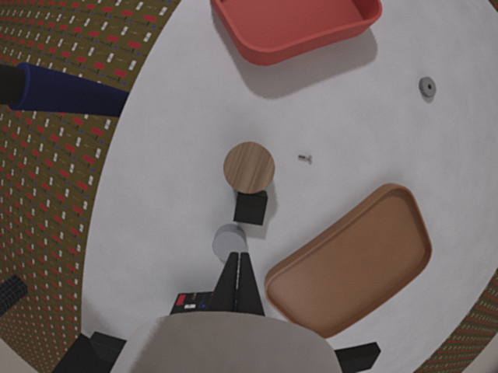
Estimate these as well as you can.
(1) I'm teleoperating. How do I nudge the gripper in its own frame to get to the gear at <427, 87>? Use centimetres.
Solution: right by 26.5, up by 16.3, forward by 13.7
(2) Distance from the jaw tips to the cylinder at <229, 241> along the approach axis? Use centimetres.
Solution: 12.2
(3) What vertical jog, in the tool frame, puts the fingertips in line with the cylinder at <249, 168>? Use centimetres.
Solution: up by 4.4
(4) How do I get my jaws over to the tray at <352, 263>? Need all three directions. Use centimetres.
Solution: right by 16.0, down by 10.3, forward by 14.6
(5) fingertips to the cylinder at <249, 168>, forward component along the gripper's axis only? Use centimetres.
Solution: 9.1
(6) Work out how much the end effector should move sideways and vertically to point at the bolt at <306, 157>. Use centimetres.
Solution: right by 7.5, up by 5.1
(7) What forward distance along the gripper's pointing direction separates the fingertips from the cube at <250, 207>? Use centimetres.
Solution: 11.5
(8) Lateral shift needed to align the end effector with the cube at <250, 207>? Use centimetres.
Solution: right by 0.8
